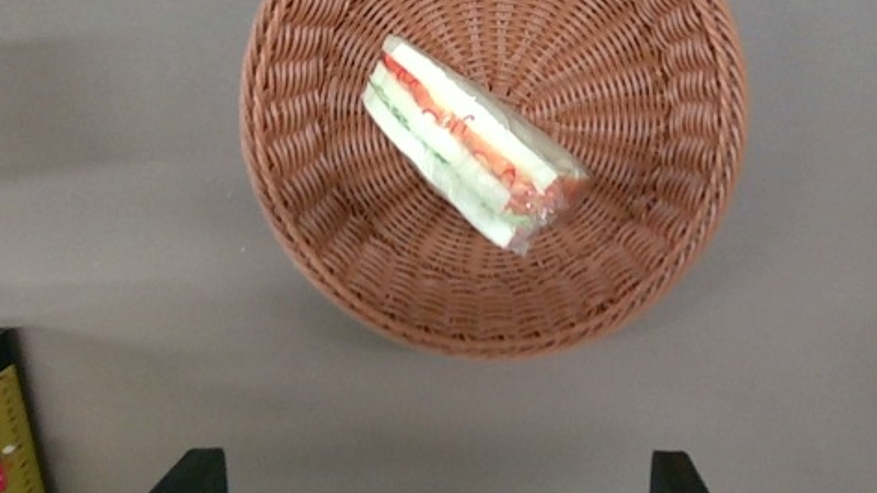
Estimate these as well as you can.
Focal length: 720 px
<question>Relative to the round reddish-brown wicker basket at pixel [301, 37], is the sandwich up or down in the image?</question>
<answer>Down</answer>
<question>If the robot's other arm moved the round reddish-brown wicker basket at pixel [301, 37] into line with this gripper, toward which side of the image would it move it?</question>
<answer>Right</answer>
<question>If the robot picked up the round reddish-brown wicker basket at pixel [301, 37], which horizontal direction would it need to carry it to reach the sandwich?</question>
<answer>Right</answer>
